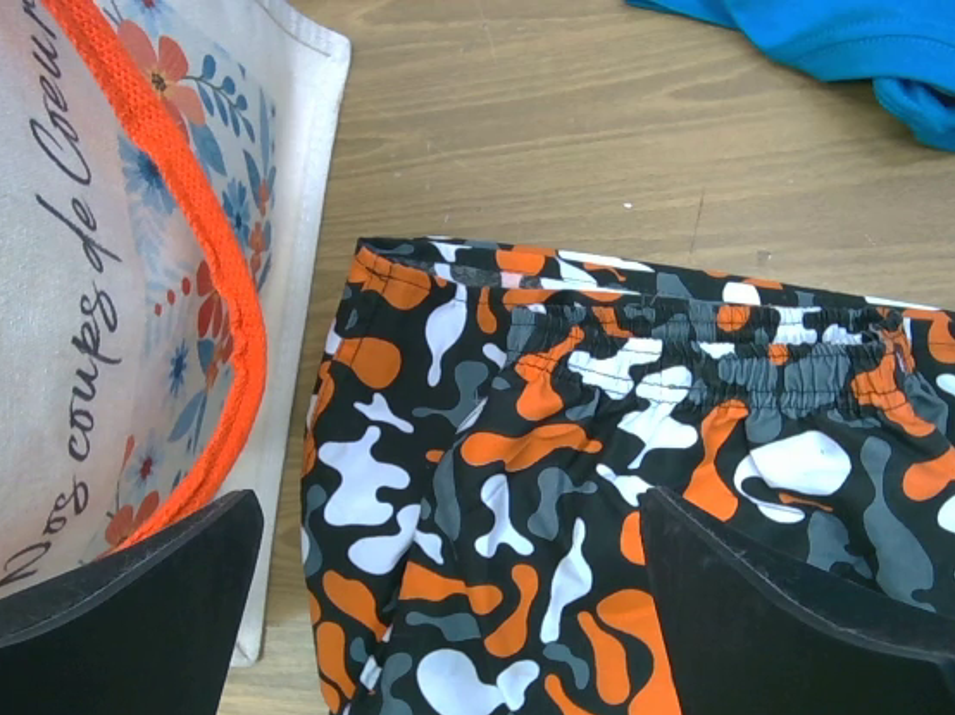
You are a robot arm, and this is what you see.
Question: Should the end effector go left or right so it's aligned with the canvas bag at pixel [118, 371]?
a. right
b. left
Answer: b.

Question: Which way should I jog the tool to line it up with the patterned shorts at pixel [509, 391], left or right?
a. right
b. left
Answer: a.

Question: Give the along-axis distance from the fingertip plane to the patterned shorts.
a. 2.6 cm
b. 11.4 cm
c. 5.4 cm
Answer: b.

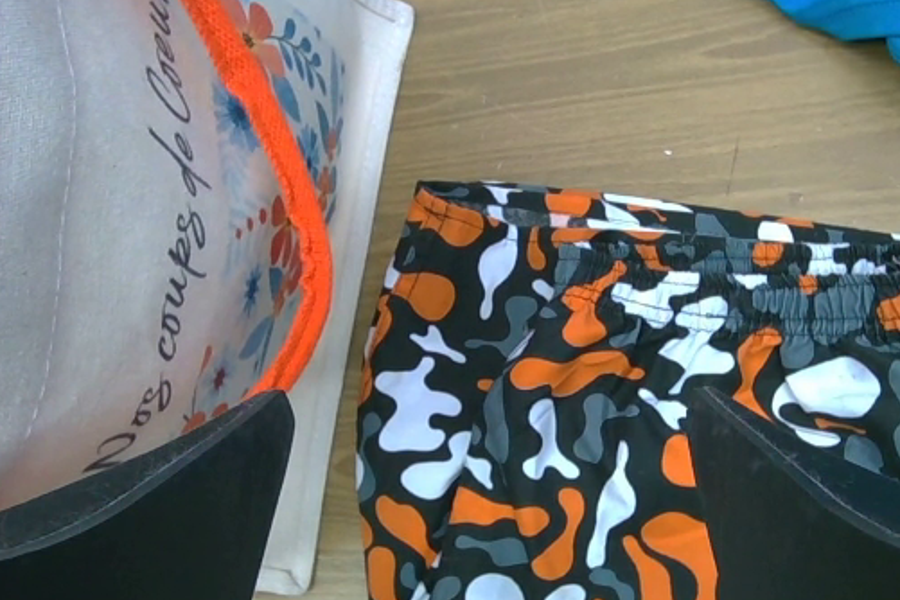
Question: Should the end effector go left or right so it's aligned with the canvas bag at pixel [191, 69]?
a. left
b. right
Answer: a.

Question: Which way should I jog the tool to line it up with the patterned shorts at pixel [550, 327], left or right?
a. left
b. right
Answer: b.

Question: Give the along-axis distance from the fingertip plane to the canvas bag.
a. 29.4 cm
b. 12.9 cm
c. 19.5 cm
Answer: b.

